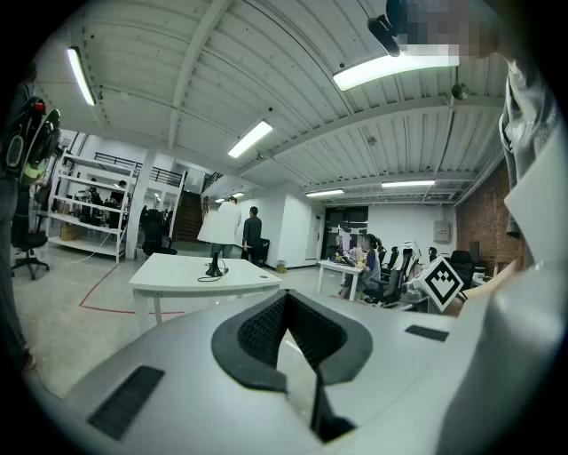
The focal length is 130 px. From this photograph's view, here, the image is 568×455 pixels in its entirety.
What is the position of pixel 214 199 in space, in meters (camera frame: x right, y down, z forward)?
(-3.347, -1.281, 5.939)

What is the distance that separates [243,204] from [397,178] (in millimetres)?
5380

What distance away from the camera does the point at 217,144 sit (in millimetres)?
2610

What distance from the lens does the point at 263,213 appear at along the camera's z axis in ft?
15.100

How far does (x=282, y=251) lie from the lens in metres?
3.967

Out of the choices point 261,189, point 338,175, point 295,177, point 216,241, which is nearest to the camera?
point 216,241

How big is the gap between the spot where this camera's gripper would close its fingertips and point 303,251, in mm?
4683

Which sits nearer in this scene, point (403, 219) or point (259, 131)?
point (259, 131)

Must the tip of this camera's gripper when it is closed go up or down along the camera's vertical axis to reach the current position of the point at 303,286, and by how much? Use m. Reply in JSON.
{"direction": "down", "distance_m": 1.352}

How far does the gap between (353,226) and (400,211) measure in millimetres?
1623

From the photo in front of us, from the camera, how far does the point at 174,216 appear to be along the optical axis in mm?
4009

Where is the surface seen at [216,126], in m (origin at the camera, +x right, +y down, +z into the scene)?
(-1.290, -1.895, 2.032)

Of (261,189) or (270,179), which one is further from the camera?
(261,189)

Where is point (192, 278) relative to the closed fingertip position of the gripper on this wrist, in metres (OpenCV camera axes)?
(-0.497, 0.227, 0.493)

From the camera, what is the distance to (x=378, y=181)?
109.87 inches

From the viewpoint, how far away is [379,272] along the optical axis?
1566 millimetres

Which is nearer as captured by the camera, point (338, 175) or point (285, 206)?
point (338, 175)

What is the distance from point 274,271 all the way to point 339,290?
72.78 inches

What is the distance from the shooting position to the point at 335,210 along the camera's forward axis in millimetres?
4915

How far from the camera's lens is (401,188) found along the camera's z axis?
2.898 metres

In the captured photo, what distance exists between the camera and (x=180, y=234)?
479.6 centimetres

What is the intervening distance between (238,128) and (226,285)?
2.655m

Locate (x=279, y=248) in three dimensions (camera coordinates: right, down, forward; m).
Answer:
(-0.142, 0.653, 3.867)

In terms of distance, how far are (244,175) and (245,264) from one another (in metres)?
3.598

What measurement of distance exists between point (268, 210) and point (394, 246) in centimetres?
421.0

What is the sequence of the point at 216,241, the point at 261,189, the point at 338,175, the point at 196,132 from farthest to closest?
the point at 261,189, the point at 338,175, the point at 196,132, the point at 216,241

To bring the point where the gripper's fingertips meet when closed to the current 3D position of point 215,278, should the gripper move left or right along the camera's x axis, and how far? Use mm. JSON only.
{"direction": "left", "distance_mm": 401}
